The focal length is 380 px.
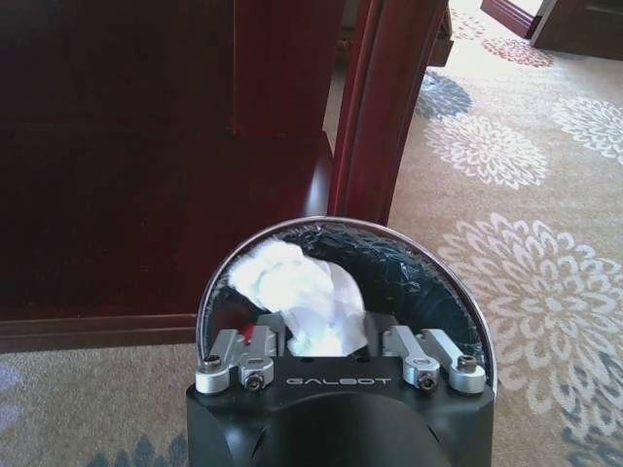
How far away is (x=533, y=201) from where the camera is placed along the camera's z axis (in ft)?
2.854

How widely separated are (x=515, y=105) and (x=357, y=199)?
1.053m

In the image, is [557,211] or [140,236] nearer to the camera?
[140,236]

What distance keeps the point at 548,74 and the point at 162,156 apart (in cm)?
148.9

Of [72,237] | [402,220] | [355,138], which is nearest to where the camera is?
[355,138]

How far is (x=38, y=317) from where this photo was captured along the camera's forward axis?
462mm

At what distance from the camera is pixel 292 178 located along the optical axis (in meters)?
0.688

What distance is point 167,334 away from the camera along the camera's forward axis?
509 millimetres

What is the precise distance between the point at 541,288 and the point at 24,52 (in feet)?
3.218

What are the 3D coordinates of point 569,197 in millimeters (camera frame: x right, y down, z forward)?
(628, -95, 905)

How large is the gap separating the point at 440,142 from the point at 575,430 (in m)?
0.697

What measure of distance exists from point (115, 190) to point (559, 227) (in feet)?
2.908

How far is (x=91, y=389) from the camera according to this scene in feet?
1.576

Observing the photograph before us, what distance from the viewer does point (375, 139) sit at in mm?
400

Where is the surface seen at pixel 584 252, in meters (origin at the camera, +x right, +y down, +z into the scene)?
(0.569, 0.033, 0.777)

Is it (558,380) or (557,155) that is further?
(557,155)

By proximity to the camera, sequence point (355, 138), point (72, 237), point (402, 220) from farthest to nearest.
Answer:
1. point (402, 220)
2. point (72, 237)
3. point (355, 138)

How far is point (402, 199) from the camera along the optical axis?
81.3 centimetres

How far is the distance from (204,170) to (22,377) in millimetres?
398

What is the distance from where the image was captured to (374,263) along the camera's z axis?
1.258ft

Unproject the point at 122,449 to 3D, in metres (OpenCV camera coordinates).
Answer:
(-0.216, 0.249, 0.439)

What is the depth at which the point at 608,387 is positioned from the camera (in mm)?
578

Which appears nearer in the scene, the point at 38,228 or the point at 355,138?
the point at 355,138
